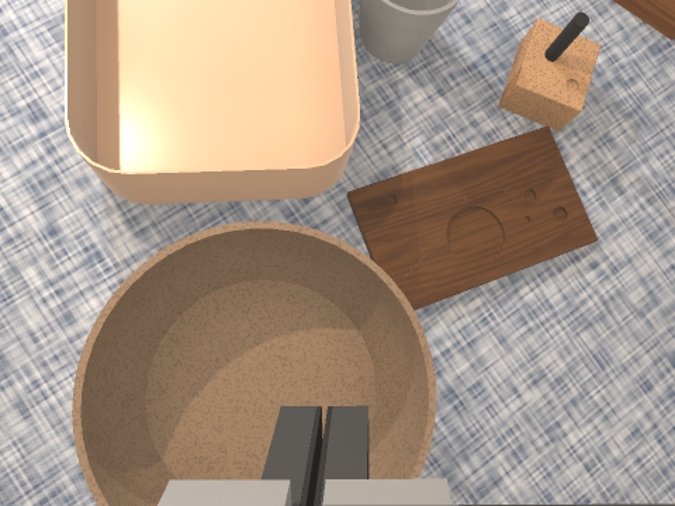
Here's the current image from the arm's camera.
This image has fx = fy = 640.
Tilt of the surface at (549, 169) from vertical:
90 deg
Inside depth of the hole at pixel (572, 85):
0.3 centimetres
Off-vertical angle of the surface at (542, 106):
0 deg
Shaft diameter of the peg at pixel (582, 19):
1.1 centimetres
